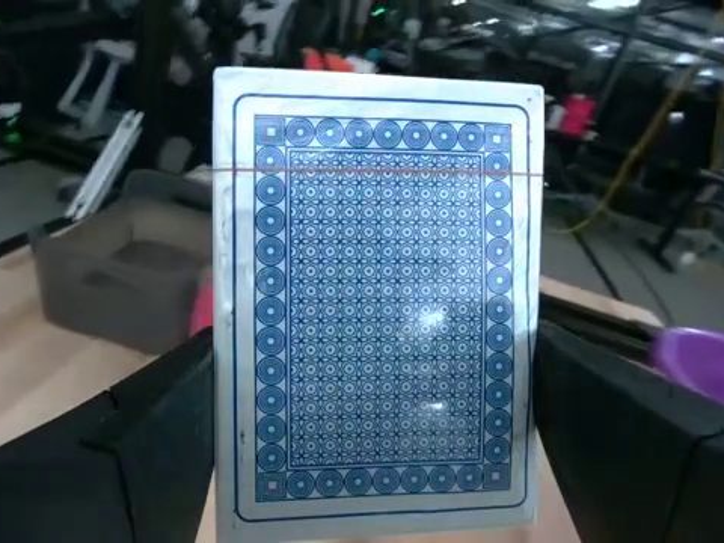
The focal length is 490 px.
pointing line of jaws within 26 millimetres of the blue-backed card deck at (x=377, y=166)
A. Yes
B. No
B

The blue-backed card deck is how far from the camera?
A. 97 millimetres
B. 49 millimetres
A

